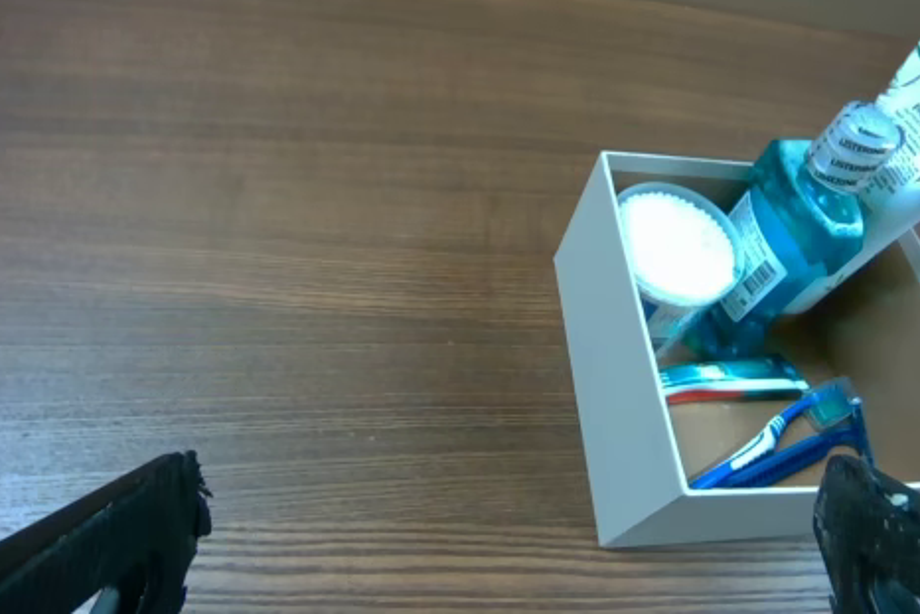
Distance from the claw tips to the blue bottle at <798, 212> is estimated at 273 mm.
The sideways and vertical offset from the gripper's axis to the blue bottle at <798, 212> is 144 mm right and 46 mm down.
